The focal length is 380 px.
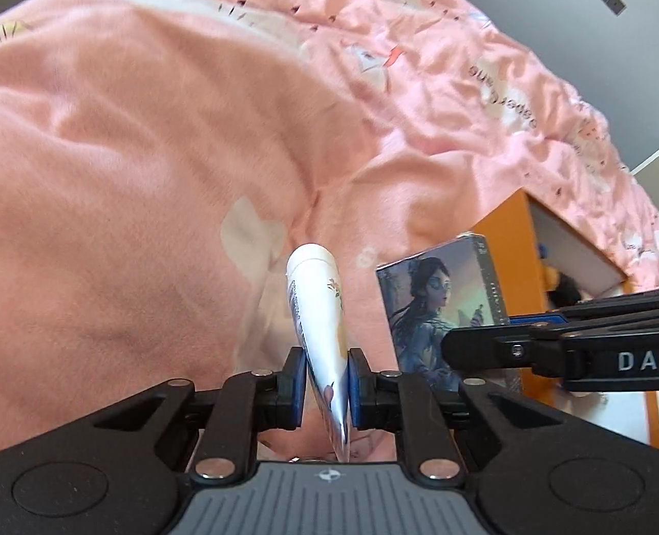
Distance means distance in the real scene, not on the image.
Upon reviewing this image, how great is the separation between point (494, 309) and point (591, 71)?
2.115 meters

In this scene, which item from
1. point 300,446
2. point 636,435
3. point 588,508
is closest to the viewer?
point 588,508

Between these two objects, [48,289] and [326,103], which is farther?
[326,103]

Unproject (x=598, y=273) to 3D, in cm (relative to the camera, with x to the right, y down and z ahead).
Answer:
(29.7, 0.7, 34.7)

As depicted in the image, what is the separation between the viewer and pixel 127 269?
0.134m

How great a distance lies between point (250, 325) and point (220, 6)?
0.302 meters

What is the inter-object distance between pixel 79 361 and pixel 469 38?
714 mm

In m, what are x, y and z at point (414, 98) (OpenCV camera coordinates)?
(0.105, -0.209, 0.434)

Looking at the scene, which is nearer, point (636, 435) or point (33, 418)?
point (33, 418)

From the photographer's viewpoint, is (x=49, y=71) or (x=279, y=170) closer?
(x=49, y=71)

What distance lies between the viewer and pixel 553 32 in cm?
142.8

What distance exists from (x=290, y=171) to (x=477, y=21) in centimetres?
95.2

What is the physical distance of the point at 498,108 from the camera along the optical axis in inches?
22.64

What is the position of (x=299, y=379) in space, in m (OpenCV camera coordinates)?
(-0.009, 0.035, 0.115)

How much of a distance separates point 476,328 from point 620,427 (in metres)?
0.315

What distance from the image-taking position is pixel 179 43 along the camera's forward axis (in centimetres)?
20.6

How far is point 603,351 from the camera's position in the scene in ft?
0.303

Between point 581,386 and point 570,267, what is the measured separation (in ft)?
0.998

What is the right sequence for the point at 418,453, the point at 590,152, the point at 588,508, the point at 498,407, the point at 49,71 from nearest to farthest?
the point at 588,508
the point at 418,453
the point at 498,407
the point at 49,71
the point at 590,152

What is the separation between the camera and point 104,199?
130 millimetres

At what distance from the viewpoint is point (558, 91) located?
25.67 inches

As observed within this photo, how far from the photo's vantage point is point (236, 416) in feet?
0.256

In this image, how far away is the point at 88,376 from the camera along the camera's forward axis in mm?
114
